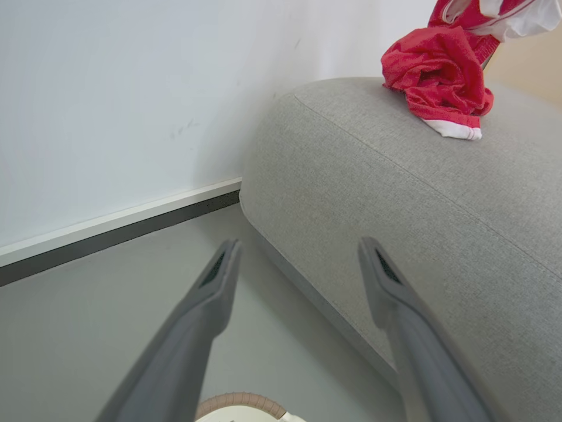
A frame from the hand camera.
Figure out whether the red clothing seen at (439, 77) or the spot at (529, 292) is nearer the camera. the spot at (529, 292)
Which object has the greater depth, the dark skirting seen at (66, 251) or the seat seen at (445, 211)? the dark skirting
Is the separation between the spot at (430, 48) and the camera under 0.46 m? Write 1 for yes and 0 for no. 1
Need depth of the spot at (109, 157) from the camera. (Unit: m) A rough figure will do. about 0.44 m
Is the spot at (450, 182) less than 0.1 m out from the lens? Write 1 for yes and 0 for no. 0
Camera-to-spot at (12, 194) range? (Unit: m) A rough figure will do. about 0.38 m
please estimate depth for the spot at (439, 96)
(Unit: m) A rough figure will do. about 0.35 m
